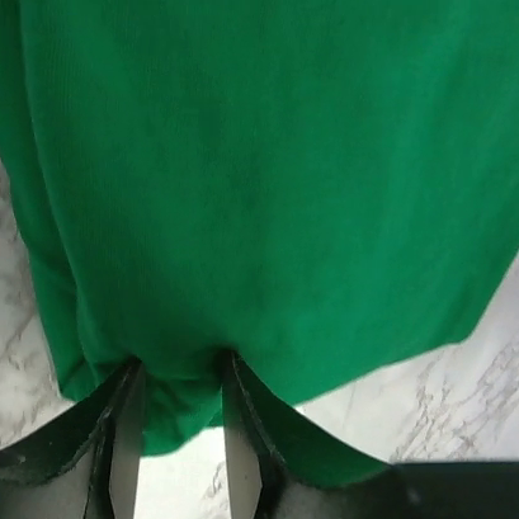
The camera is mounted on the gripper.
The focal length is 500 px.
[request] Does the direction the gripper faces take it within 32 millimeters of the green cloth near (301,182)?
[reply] No
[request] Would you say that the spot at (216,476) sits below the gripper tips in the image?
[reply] Yes
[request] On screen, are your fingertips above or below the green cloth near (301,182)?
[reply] Below
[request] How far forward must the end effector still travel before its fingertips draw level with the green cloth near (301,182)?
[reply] 27 millimeters
